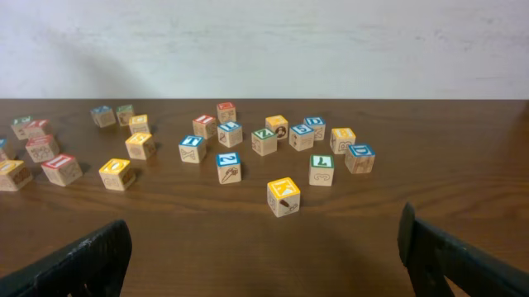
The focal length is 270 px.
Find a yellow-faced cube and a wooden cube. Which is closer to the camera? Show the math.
Yellow-faced cube: at (116, 172), depth ≈ 34.0 cm
Wooden cube: at (283, 193), depth ≈ 30.4 cm
Depths: 30.4 < 34.0
Closer: wooden cube
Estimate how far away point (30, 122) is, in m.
0.465
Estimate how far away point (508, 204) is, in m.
0.325
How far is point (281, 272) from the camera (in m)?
0.255
